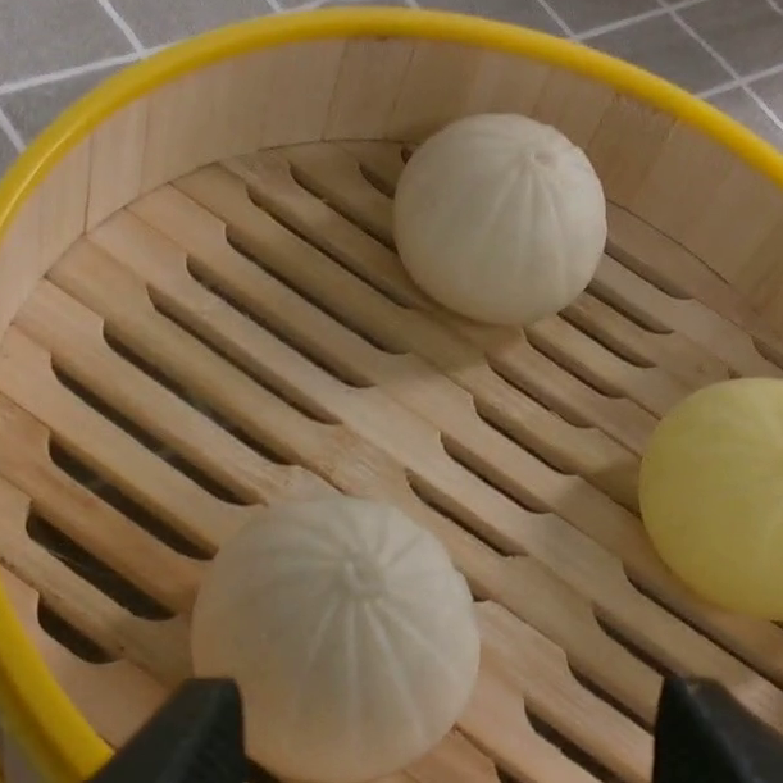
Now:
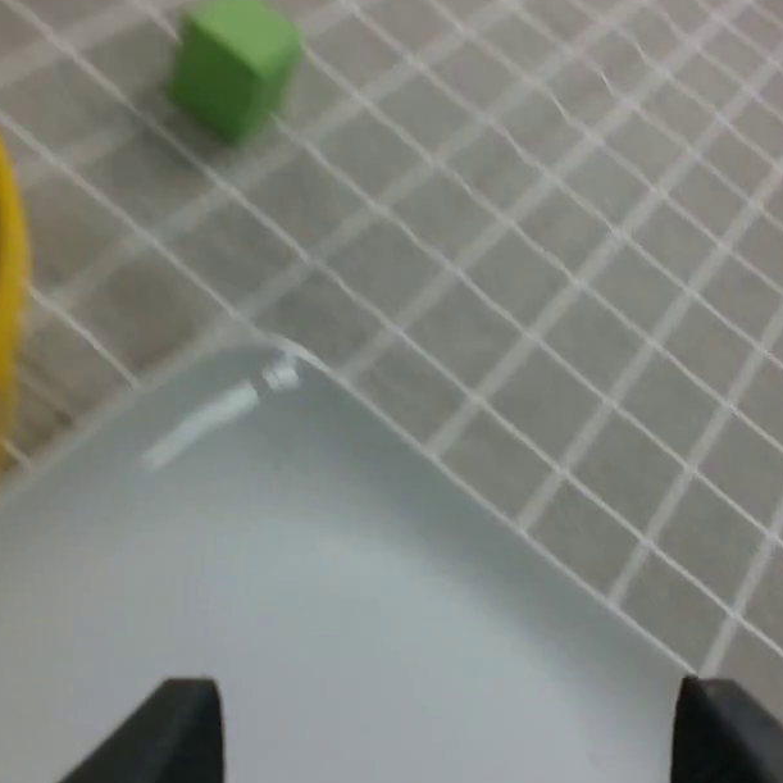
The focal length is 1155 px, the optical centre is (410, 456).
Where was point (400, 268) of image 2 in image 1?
out of view
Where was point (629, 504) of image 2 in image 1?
out of view
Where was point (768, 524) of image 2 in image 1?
out of view
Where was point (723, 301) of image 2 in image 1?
out of view
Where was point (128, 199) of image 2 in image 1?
out of view
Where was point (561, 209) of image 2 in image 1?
out of view
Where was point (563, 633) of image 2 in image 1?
out of view
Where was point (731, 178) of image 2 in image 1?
out of view
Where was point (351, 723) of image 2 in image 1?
out of view
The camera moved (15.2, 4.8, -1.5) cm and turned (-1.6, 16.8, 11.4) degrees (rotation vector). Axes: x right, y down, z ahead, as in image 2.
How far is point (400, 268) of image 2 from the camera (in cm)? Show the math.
Same point in image 1: out of view, so can't triangulate
Depth by eye: about 42.4 cm
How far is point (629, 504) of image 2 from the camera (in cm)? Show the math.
Same point in image 1: out of view, so can't triangulate
Depth by eye: about 41.1 cm
